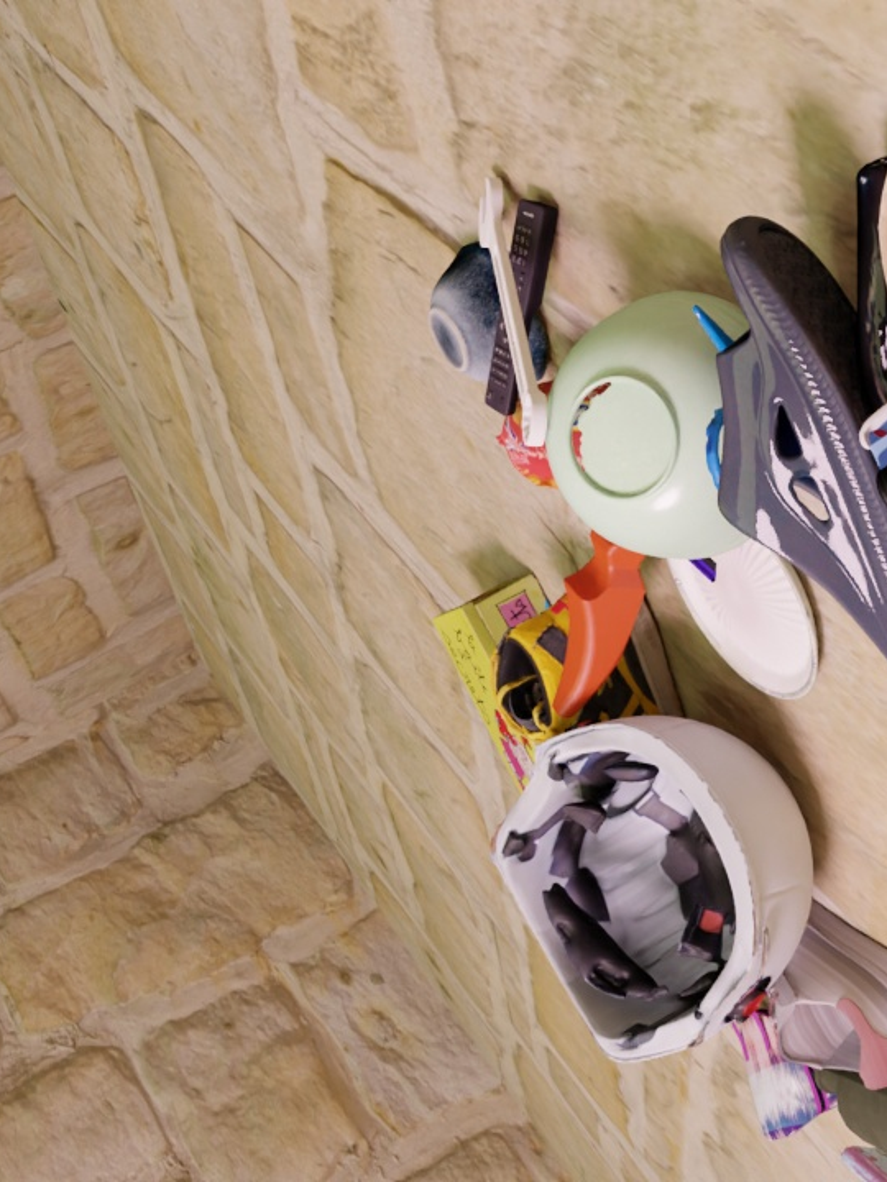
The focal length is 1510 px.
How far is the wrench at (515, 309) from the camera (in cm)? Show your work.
Opposite edges: (486, 176), (535, 447)
Physical span across the line of sight ≈ 16.7 cm
Span in pixels = sqrt((535 - 486)^2 + (447 - 176)^2) = 275 px
Depth = focal length * physical span / span in pixels = 1510 * 16.7 / 275 = 91.7 cm
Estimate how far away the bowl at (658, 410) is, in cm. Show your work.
Opposite edges: (665, 291), (665, 559)
Physical span across the line of sight ≈ 14.5 cm
Span in pixels = 559 - 291 = 268 px
Depth = focal length * physical span / span in pixels = 1510 * 14.5 / 268 = 81.7 cm
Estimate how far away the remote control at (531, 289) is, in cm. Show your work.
Opposite edges: (545, 201), (509, 416)
Physical span across the line of sight ≈ 14.1 cm
Span in pixels = sqrt((545 - 509)^2 + (416 - 201)^2) = 218 px
Depth = focal length * physical span / span in pixels = 1510 * 14.1 / 218 = 97.7 cm
